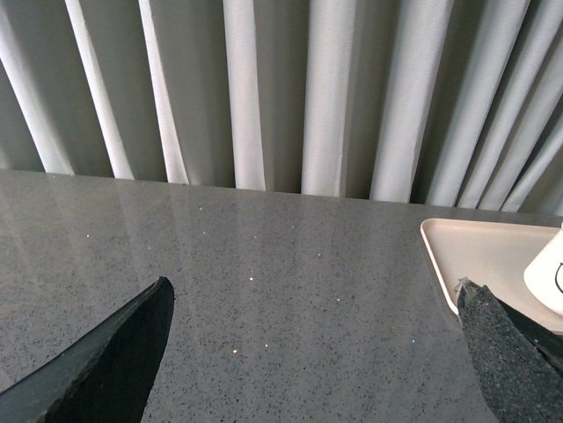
| plate in frame | yes |
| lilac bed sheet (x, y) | not in frame |
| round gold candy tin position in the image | not found |
| depth reading for the point at (x=171, y=251) (m) | 0.511 |
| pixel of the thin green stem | can't see any thin green stem |
| the point at (x=117, y=278) distance to camera (m) | 0.461 |
